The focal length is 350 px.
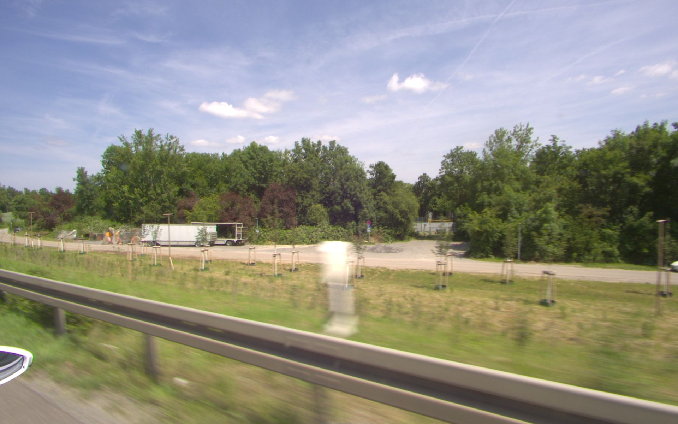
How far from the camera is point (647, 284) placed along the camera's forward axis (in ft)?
86.7

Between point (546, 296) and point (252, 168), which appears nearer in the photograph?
point (546, 296)

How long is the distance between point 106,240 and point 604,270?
6740 cm

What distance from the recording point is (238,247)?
5066cm

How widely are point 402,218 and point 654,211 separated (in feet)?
102

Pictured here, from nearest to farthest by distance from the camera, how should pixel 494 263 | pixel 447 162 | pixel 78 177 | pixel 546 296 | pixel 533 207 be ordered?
pixel 546 296
pixel 494 263
pixel 533 207
pixel 447 162
pixel 78 177

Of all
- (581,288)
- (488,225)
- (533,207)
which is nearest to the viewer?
(581,288)

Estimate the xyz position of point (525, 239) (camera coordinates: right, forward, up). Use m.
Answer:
(19.81, 36.89, -2.19)

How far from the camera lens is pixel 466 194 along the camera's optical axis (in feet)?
197

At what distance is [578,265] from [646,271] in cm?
504

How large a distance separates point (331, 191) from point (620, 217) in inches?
1707

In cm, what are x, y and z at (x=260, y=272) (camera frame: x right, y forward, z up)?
(-648, 2843, -424)

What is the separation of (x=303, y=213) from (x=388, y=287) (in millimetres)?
39443

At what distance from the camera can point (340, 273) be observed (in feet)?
104

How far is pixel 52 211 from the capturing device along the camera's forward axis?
72515 mm

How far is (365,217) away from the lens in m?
58.5

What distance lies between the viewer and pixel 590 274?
99.0ft

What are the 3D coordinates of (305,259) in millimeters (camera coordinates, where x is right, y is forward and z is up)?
(-3694, 38440, -4368)

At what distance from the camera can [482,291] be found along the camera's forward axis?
22550mm

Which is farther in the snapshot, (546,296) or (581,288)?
(581,288)

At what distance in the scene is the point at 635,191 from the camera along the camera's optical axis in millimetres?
35541

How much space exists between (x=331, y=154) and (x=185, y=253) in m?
38.9

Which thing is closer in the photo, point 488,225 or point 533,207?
point 488,225
